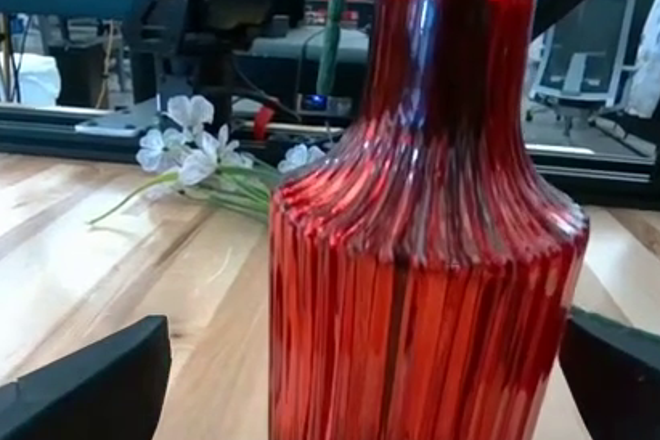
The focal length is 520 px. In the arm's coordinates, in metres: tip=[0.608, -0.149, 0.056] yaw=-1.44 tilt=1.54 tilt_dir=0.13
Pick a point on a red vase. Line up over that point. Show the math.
Red vase: at (431, 236)
Going straight down, the gripper lands: below the image
Gap right in the image ≈ 0.003 m
Gap up in the image ≈ -0.025 m (measured in the arm's xy plane; from this camera angle, the point appears above the landing spot)
Image right, in the arm's axes = (cos(yaw), sin(yaw)) = (cos(-1.44), sin(-1.44)) = (0.130, -0.991)
Image up, in the arm's axes = (-sin(yaw), cos(yaw)) = (0.991, 0.130)
Move = gap right × image right + gap up × image up = 0.003 × (0.130, -0.991) + (-0.025) × (0.991, 0.130) = (-0.024, -0.006) m
Goal = tip + move = (0.608, -0.149) + (-0.024, -0.006) = (0.584, -0.155) m
Length of the move = √((-0.024)² + (-0.006)²) = 0.025 m
Lined up before the move (within 0.02 m)? 0.025 ≥ 0.02, so no
